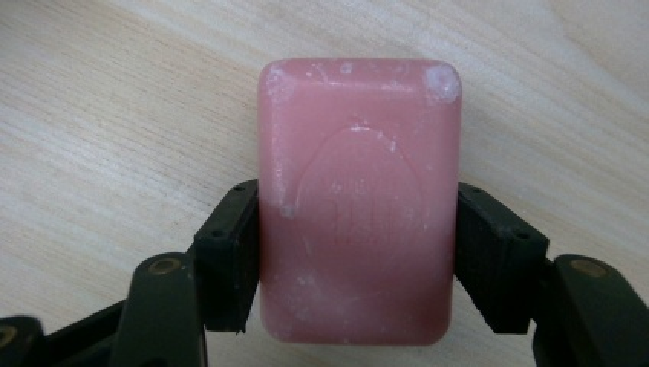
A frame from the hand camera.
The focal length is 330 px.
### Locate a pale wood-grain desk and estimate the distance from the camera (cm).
(115, 115), 11.3 centimeters

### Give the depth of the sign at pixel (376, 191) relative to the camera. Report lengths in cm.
Sign not found

